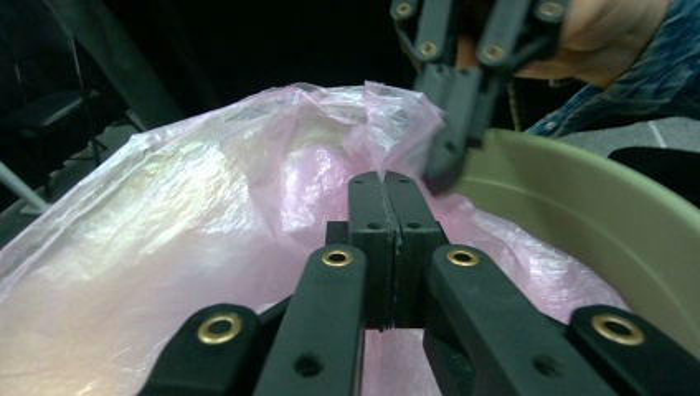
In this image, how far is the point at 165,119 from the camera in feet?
4.86

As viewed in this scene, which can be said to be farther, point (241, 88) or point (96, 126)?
point (96, 126)

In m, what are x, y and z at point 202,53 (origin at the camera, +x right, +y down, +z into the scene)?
(-0.535, -0.525, 1.290)

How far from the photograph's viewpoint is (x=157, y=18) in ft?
4.10

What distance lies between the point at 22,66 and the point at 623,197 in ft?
8.41

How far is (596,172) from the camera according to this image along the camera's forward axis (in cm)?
16.9

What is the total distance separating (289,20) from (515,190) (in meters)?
1.07

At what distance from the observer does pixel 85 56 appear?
1659 millimetres

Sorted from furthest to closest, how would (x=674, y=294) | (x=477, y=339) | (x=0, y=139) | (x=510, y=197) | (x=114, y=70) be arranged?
(x=0, y=139) → (x=114, y=70) → (x=510, y=197) → (x=674, y=294) → (x=477, y=339)

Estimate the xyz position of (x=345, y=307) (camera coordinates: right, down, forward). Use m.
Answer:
(-0.001, 0.019, 0.061)

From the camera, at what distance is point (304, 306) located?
0.203 feet

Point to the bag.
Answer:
[205,205]

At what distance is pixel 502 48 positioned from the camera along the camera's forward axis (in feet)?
0.42

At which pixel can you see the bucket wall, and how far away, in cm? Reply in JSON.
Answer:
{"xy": [595, 215], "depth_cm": 17.5}

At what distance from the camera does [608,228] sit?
170 millimetres

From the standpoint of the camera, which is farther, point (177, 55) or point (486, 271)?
point (177, 55)

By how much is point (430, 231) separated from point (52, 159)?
2597 millimetres

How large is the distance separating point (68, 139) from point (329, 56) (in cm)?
185.4

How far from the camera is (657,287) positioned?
0.15m
